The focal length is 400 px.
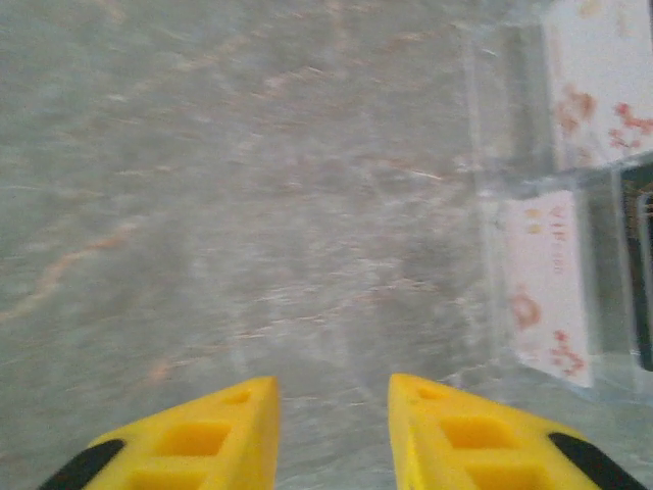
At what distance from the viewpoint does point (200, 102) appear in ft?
0.896

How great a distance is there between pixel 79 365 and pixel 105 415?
41 millimetres

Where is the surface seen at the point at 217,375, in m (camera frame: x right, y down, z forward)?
(-0.075, 0.088, 0.263)

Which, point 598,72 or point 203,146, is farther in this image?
point 203,146

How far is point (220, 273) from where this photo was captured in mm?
265

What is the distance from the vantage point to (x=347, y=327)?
0.804ft

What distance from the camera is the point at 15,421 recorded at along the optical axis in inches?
11.77

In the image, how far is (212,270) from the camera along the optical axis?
0.267 metres

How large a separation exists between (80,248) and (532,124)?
1.028ft

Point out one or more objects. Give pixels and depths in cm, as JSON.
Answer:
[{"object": "credit cards", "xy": [547, 285], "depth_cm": 19.3}]

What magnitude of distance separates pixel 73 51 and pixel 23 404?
0.269m

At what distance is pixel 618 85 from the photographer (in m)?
0.162

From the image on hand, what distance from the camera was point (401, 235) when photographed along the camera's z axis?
24.0 centimetres

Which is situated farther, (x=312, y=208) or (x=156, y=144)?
(x=156, y=144)

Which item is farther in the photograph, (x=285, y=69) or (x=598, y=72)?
(x=285, y=69)

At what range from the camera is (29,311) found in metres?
0.300

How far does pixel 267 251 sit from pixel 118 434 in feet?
0.635

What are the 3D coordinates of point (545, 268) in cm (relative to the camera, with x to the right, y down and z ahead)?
(10.5, 1.3, 19.3)
